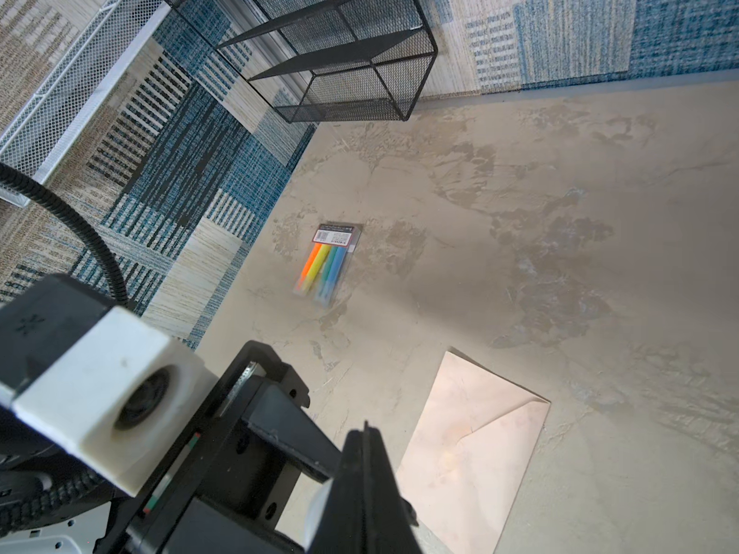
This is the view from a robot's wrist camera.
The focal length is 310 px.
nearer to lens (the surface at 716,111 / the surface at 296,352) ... surface at 716,111
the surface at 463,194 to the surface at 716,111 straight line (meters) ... 0.261
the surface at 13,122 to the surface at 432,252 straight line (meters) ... 0.631
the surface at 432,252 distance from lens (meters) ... 0.448
